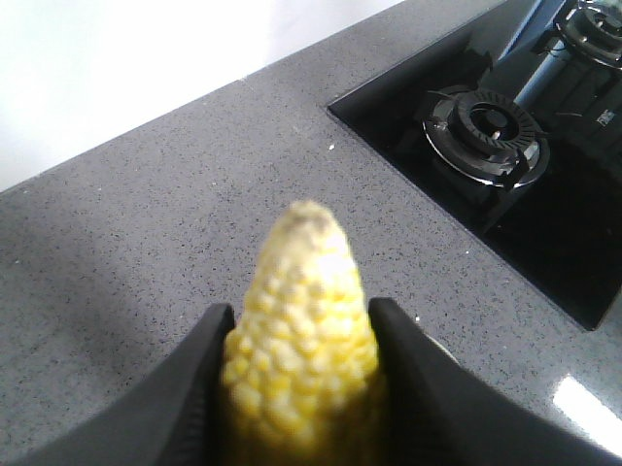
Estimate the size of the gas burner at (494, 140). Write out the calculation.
Real span ≈ 16.4 cm
Edge pixels: (431, 111), (546, 164)
Apparent span = sqrt((546 - 431)^2 + (164 - 111)^2) = 127 px
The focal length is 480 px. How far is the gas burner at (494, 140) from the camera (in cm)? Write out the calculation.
Distance from the camera = focal length * real span / apparent span = 480 * 16.4 / 127 = 62.0 cm
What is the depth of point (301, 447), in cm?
8.9
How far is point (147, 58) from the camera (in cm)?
49.4
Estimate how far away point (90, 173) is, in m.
0.500
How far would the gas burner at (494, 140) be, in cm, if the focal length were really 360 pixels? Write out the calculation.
Distance from the camera = focal length * real span / apparent span = 360 * 16.4 / 127 = 46.5 cm
